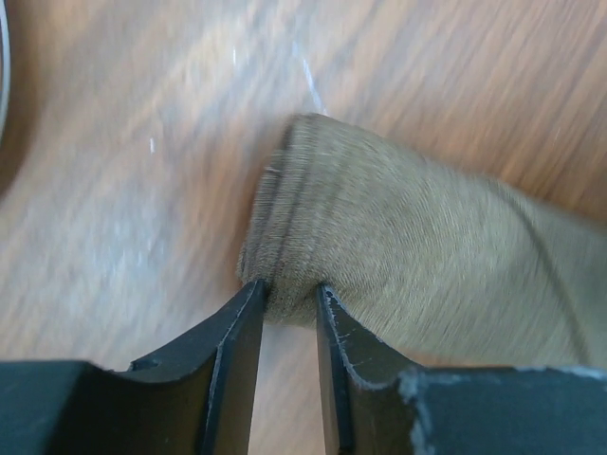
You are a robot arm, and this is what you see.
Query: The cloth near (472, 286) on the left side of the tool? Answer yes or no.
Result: no
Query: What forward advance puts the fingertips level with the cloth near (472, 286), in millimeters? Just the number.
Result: 6
